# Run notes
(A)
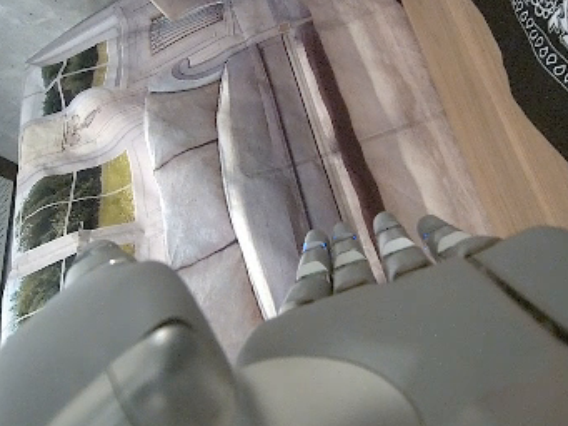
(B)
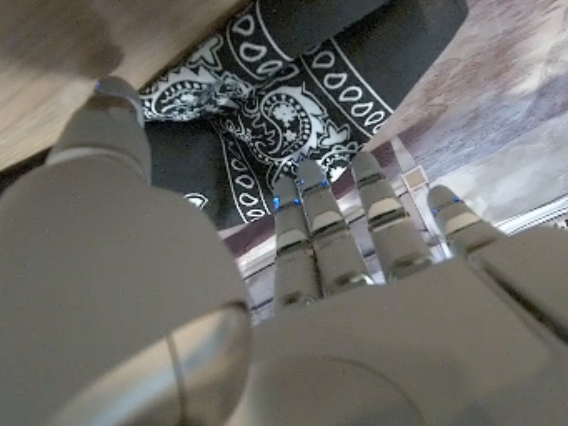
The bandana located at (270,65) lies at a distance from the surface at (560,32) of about 18.9 inches.
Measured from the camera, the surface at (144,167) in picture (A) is 29.0 inches away.
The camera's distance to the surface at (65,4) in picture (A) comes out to 40.6 inches.
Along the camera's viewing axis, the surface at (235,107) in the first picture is 28.1 inches out.
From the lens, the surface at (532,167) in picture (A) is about 14.1 inches away.
